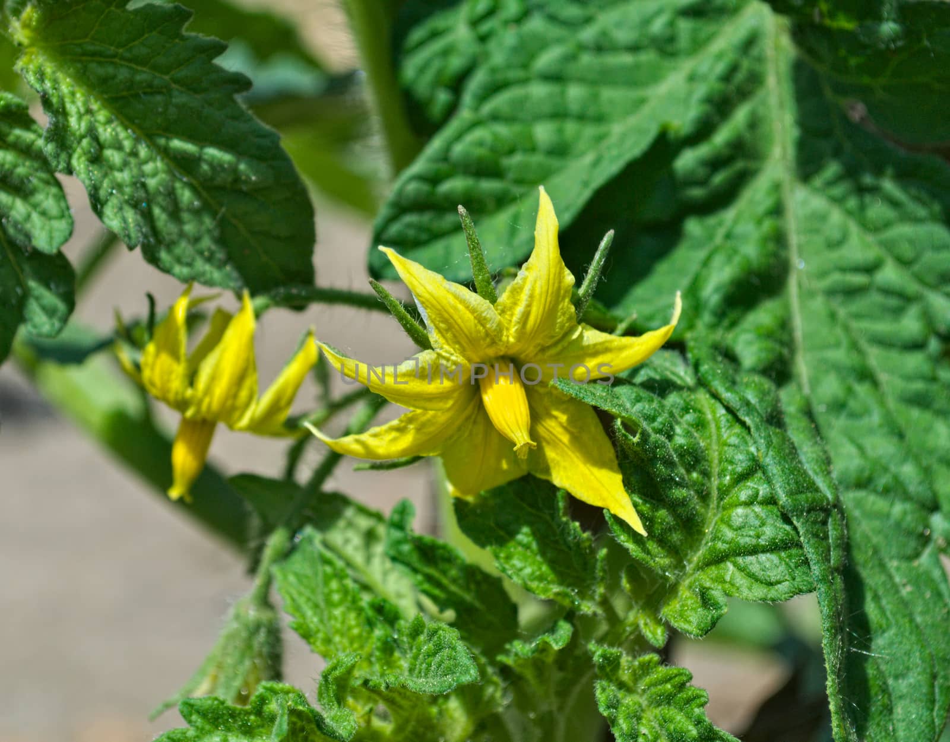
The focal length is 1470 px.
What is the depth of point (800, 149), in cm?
15.5
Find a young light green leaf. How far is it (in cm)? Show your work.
Location: (696, 504)
Edges: (644, 368), (724, 610)
Span in the image = √((724 - 644)² + (610 - 368)²) = 255 px
Physical span ≈ 2.1 cm
Distance = focal length × physical span / span in the image = 1470 × 2.1 / 255 = 12.1 cm
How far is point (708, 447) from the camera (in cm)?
12.1
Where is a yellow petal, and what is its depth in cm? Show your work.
Location: (407, 433)
Edges: (335, 450), (477, 411)
Span in the image = √((477 - 335)² + (450 - 411)²) = 147 px
Physical span ≈ 1.2 cm
Distance = focal length × physical span / span in the image = 1470 × 1.2 / 147 = 12.0 cm
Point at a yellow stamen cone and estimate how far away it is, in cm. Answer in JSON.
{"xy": [507, 405], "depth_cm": 11.8}
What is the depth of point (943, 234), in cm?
15.1
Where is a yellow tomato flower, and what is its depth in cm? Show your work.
Location: (504, 382)
Edges: (331, 362), (655, 351)
Span in the image = √((655 - 331)² + (362 - 351)²) = 324 px
Physical span ≈ 2.6 cm
Distance = focal length × physical span / span in the image = 1470 × 2.6 / 324 = 11.8 cm
